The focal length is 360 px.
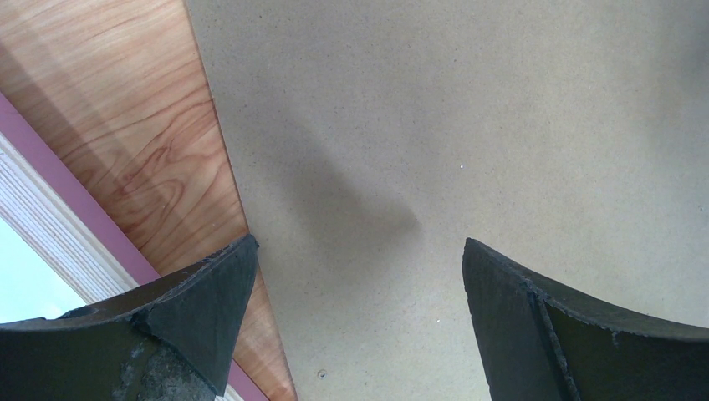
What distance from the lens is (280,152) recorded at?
0.15m

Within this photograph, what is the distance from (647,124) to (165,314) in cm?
26.7

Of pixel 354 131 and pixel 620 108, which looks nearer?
pixel 354 131

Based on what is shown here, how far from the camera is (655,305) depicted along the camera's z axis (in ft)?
0.82

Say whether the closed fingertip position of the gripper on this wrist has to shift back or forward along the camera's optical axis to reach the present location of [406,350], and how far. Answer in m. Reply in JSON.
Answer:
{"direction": "forward", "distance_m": 0.034}

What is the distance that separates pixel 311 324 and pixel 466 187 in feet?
0.33

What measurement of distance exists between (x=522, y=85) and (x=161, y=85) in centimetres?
16.2

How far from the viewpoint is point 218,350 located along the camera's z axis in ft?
0.36

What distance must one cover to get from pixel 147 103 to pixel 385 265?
0.12 m

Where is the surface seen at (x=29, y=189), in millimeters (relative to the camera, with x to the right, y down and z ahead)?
(-95, -4, 103)

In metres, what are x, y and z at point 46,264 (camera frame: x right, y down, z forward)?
(-0.103, 0.020, 0.117)

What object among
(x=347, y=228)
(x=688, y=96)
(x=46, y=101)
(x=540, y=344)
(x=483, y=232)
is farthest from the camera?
(x=688, y=96)

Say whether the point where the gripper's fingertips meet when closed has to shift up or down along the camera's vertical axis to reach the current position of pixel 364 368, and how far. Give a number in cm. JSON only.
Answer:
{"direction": "down", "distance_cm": 6.4}

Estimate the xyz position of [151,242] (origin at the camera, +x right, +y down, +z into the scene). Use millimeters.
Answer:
(-79, 15, 135)

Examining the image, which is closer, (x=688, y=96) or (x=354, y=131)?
(x=354, y=131)

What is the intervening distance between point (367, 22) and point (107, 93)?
100 mm

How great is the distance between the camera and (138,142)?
0.13 metres

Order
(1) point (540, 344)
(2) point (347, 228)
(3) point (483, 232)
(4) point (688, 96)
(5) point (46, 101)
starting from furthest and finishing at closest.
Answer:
(4) point (688, 96) > (3) point (483, 232) > (2) point (347, 228) > (5) point (46, 101) > (1) point (540, 344)

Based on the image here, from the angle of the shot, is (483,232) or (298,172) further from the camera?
(483,232)

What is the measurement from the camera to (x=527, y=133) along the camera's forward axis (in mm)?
186

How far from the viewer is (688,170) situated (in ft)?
0.78

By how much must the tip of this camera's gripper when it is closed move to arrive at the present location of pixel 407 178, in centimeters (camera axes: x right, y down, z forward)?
(2.3, -2.9, 1.8)

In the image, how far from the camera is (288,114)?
14.4 centimetres

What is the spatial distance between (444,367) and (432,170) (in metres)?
0.11

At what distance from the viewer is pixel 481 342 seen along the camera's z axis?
0.13 metres

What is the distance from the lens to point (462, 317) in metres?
0.19

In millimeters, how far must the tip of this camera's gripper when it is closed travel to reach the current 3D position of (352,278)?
24
